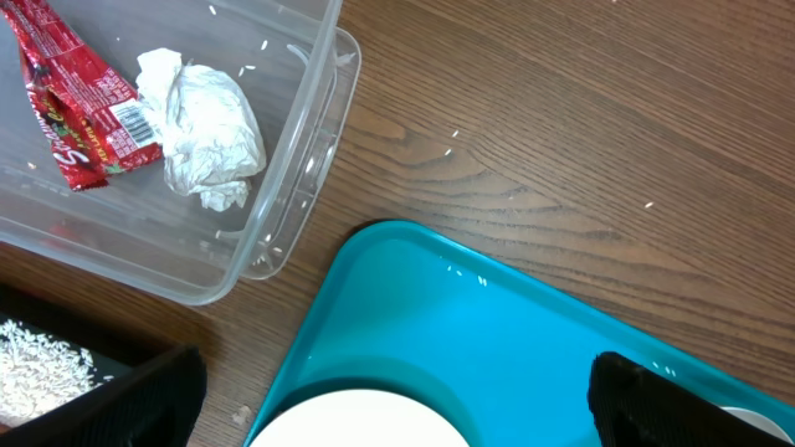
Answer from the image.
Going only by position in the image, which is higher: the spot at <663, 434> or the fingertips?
The fingertips are higher in the image.
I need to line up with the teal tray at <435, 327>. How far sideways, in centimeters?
About 2.8 centimeters right, I think.
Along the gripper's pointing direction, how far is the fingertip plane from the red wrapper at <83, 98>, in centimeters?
The red wrapper at <83, 98>: 18.2 centimeters.
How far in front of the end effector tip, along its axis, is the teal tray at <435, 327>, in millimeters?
170 millimeters forward.
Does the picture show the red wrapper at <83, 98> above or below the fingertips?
The red wrapper at <83, 98> appears above the fingertips in the picture.
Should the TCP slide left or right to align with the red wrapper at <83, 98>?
left
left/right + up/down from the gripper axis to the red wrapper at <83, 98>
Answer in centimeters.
Shift 19.3 centimeters left and 3.4 centimeters up.
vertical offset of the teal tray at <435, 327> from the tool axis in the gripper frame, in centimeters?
It's 13.2 centimeters down.
